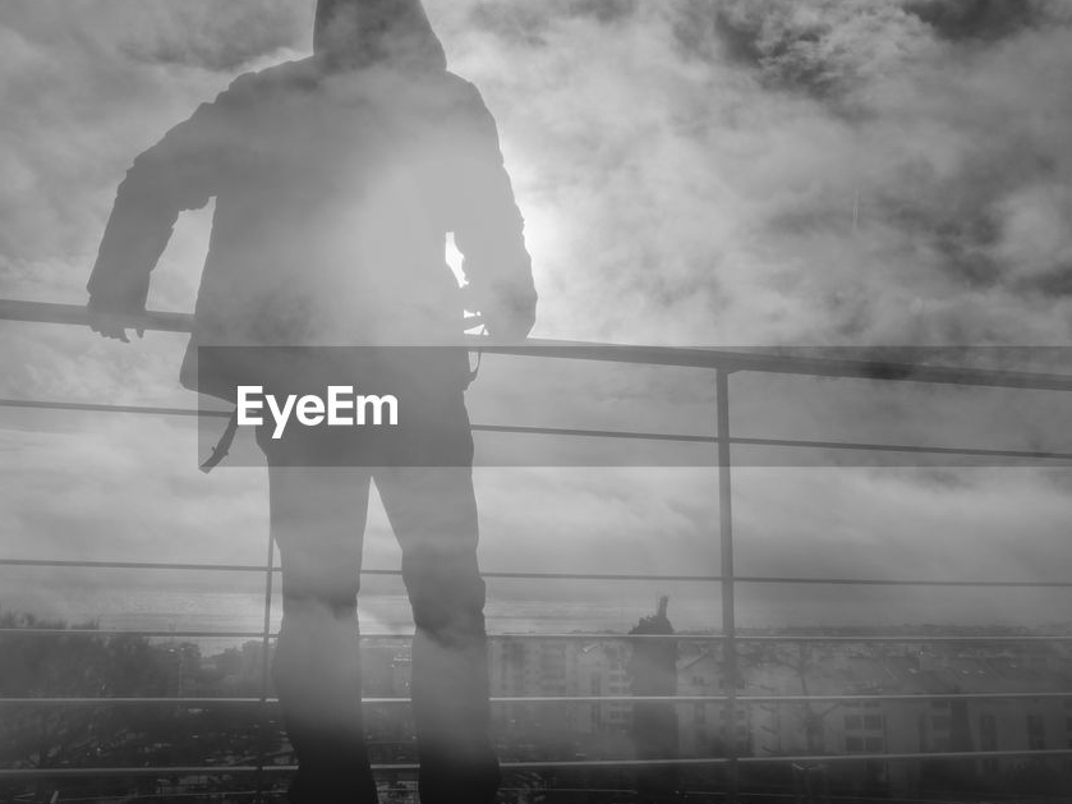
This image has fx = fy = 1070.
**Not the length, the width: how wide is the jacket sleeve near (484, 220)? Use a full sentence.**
The breadth of the jacket sleeve near (484, 220) is about 0.15 metres.

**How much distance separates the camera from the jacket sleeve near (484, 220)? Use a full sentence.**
The camera's distance to the jacket sleeve near (484, 220) comes out to 2.17 metres.

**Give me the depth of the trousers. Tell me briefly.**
The trousers appear at a camera distance of 2.04 metres.

